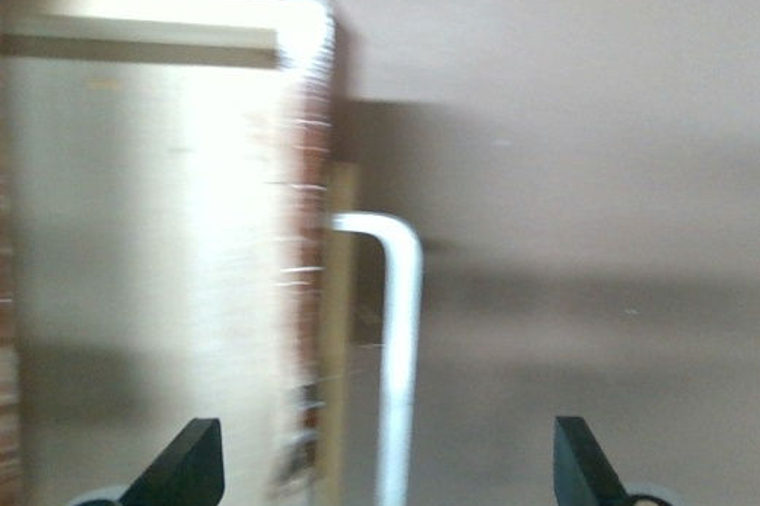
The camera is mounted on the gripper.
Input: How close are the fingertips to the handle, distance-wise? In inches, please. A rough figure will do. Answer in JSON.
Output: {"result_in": 4}
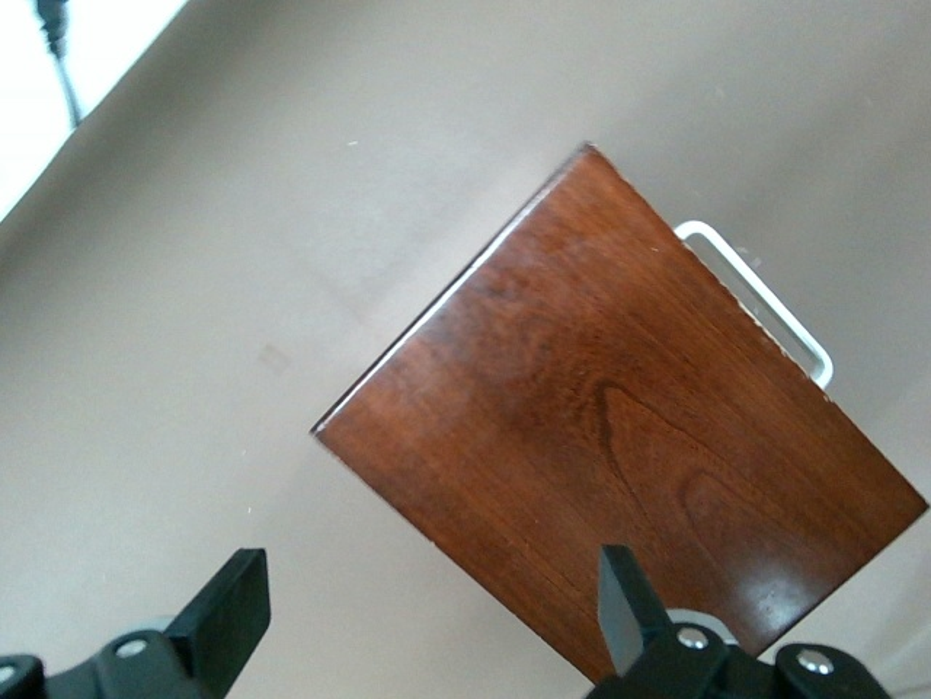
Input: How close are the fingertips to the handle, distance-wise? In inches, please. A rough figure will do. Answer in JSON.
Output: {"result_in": 15}
